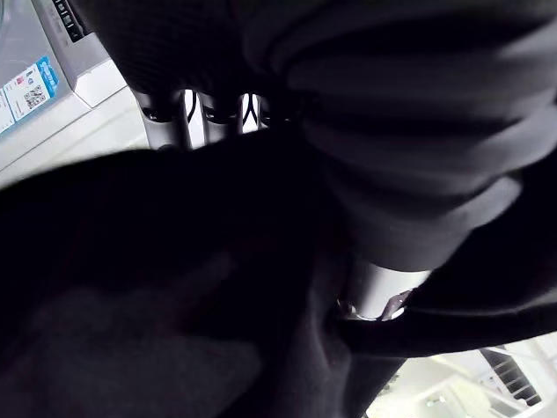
the spot at <294, 356> depth: 83 millimetres
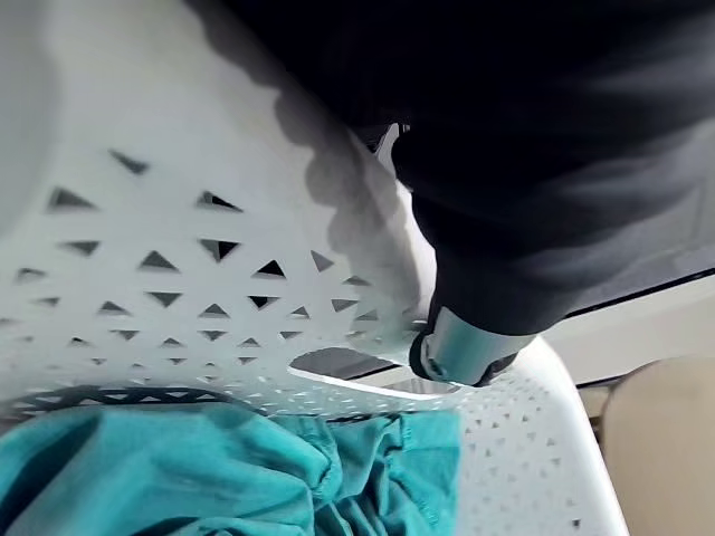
the spot at <201, 137> depth: 60 millimetres
